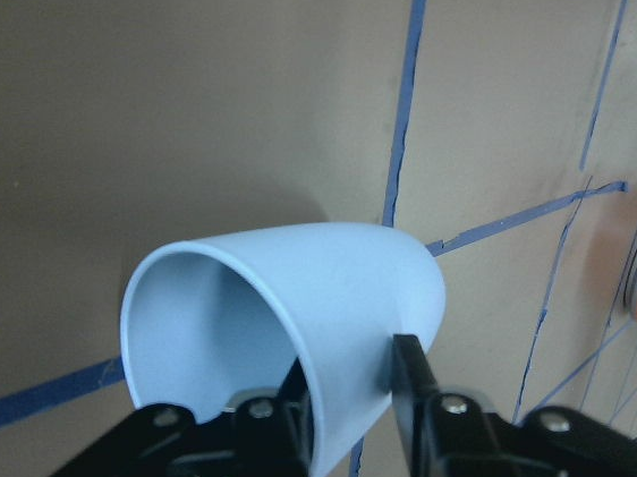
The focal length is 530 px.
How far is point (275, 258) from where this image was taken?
13.7 cm

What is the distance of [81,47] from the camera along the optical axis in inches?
5.39

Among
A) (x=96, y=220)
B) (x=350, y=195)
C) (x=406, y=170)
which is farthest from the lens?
(x=406, y=170)

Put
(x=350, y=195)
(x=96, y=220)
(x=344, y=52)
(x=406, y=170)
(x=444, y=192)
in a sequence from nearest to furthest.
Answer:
(x=96, y=220)
(x=344, y=52)
(x=350, y=195)
(x=406, y=170)
(x=444, y=192)

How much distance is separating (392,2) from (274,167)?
0.272 ft

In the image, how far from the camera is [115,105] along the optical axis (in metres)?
0.148

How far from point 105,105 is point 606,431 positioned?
143mm

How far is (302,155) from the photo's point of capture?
204 mm

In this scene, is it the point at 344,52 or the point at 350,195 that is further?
the point at 350,195

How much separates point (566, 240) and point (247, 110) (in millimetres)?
358

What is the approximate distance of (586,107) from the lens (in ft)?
1.267

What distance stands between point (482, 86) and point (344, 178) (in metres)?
0.106

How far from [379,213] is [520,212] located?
15.8 centimetres

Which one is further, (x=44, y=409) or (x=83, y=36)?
(x=44, y=409)

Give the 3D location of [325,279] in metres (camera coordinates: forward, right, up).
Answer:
(0.141, 0.002, -0.011)

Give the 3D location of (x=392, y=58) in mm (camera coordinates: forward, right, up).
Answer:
(222, 31, 75)

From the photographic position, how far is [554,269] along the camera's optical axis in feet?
1.481

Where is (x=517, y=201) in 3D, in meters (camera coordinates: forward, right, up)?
(0.355, 0.133, 0.025)

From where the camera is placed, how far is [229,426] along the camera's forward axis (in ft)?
0.344

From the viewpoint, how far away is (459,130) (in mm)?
276

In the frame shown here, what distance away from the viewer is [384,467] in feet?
1.125

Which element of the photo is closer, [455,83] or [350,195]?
[350,195]

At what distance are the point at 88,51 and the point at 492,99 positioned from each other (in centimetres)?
21.8
